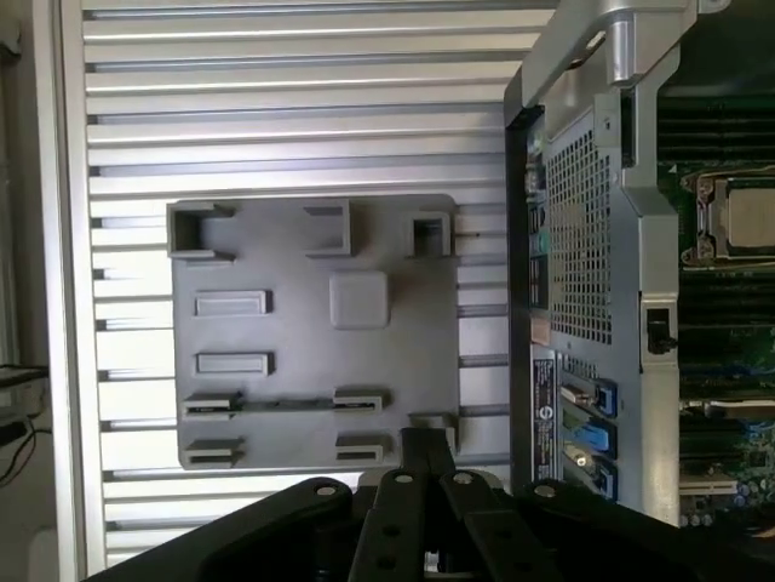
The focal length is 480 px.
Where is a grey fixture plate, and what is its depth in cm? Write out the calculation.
Pixel: (316, 303)
Opposite edges: (174, 336), (456, 328)
Span in pixels = √((456 - 174)² + (336 - 328)²) = 282 px
Real span ≈ 21.6 cm
Depth = focal length · real span / span in pixels = 480 · 21.6 / 282 = 36.8 cm
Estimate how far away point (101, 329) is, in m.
0.374
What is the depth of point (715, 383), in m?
0.321
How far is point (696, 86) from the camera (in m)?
0.342
